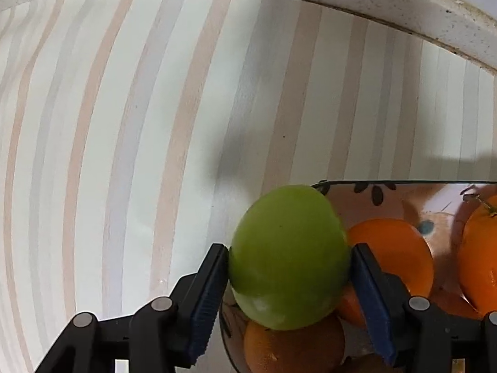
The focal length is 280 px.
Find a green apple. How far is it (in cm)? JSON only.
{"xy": [289, 252], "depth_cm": 9.9}
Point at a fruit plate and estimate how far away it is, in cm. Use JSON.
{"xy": [437, 206], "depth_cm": 16.7}
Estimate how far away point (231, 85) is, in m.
0.169
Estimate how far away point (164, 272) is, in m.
0.163
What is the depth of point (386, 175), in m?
0.179
